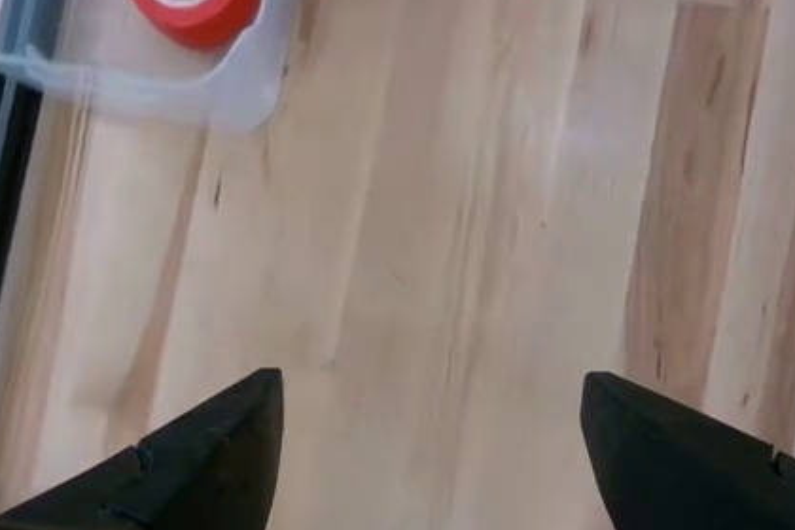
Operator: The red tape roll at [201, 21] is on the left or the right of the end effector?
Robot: left
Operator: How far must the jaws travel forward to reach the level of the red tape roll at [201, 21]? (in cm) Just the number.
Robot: 23.0
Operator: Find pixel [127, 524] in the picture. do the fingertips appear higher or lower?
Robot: higher
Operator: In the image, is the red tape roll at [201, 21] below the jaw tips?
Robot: no
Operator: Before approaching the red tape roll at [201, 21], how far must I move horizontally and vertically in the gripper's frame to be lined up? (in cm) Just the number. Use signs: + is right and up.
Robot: (-10.0, 8.4)
